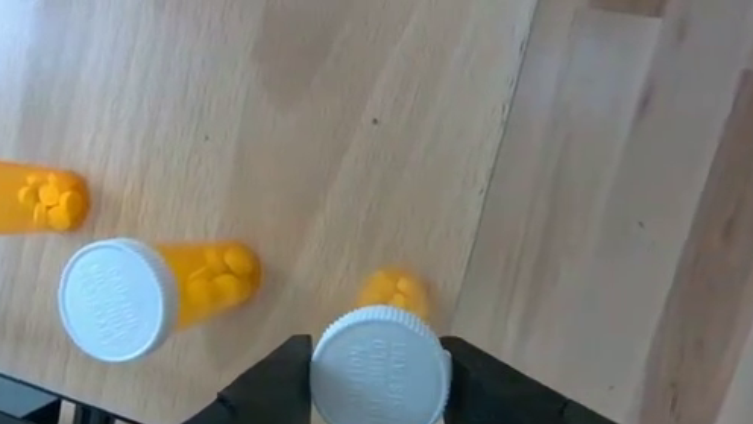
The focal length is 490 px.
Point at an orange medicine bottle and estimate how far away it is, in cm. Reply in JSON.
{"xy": [380, 370], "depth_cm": 9.3}
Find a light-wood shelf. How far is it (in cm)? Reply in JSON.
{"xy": [304, 134], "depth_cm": 15.5}
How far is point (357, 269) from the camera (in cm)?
15.6
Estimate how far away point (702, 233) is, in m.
0.265
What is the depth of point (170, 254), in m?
0.126
